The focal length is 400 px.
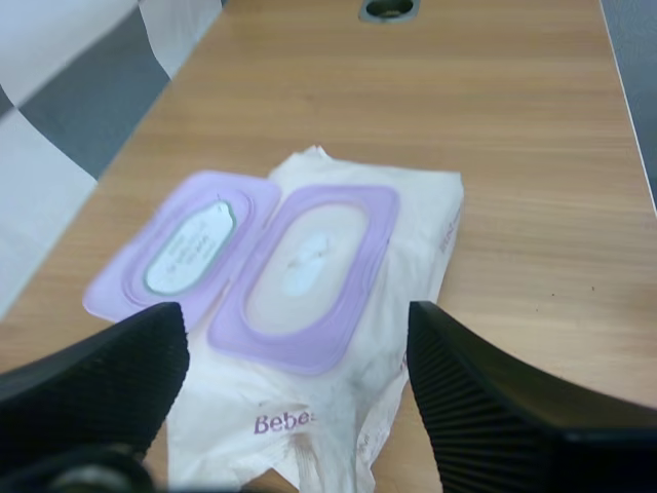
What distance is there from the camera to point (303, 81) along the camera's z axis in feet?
1.348

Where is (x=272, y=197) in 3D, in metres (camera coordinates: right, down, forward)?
(-0.036, -0.026, 0.225)

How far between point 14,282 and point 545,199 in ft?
1.320

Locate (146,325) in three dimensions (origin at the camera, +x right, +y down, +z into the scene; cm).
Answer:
(-4.5, 1.9, 9.3)

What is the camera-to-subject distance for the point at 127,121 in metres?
0.397

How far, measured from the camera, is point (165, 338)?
102 millimetres

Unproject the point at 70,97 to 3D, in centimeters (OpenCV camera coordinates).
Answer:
(-22.6, -12.6, 33.6)

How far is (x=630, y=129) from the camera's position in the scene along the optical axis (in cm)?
31.7

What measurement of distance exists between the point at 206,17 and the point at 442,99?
0.328 m

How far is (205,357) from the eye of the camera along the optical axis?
0.566 ft

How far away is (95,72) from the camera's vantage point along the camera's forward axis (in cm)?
35.4

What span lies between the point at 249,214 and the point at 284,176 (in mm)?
37

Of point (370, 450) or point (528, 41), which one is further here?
point (528, 41)

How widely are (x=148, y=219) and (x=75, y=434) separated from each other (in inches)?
11.36

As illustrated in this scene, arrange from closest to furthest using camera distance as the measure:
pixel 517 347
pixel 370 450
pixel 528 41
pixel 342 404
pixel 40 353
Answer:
1. pixel 342 404
2. pixel 370 450
3. pixel 517 347
4. pixel 40 353
5. pixel 528 41

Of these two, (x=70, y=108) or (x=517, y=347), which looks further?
(x=70, y=108)

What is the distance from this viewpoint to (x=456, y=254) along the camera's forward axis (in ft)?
0.899

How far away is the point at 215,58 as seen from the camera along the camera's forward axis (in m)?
0.459

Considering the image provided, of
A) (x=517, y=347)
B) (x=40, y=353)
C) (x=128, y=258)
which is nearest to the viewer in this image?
(x=128, y=258)

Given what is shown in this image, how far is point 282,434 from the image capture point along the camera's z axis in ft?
0.565

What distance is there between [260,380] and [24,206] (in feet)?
0.877

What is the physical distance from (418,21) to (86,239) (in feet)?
1.336

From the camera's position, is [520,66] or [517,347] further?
[520,66]
